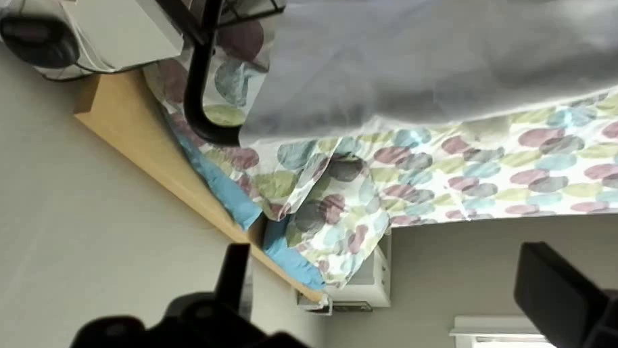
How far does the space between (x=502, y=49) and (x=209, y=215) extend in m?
1.281

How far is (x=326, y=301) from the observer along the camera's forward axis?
2.975m

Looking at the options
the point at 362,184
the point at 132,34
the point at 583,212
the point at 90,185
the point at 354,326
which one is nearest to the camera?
the point at 132,34

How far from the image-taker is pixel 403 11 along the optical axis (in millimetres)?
299

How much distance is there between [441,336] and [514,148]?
4.947 feet

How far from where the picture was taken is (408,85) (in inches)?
11.25

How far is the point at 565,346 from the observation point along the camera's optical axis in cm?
13.3

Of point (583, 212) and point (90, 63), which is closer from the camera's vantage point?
point (90, 63)

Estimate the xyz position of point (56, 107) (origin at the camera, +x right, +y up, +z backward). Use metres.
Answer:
(-0.612, 0.159, -1.193)

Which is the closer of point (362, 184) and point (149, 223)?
point (149, 223)

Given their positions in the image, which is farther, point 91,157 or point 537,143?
point 537,143

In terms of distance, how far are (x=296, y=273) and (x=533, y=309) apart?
1782 millimetres

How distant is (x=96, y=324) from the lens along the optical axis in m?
0.106

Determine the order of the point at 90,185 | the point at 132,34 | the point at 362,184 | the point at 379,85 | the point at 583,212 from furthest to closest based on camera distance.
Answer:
the point at 583,212, the point at 362,184, the point at 90,185, the point at 132,34, the point at 379,85

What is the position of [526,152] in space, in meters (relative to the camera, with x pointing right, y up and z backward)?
(0.796, 0.076, -1.853)

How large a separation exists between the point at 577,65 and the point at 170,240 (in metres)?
1.400

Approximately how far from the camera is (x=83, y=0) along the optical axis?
37.55 inches

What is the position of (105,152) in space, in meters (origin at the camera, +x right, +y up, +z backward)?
(-0.544, 0.056, -1.310)

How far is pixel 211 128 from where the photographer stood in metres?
0.343

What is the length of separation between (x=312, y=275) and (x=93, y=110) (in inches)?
43.06

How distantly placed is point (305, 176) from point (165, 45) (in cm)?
51.9

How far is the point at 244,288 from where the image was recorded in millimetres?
129

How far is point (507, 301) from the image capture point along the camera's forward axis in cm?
286.9
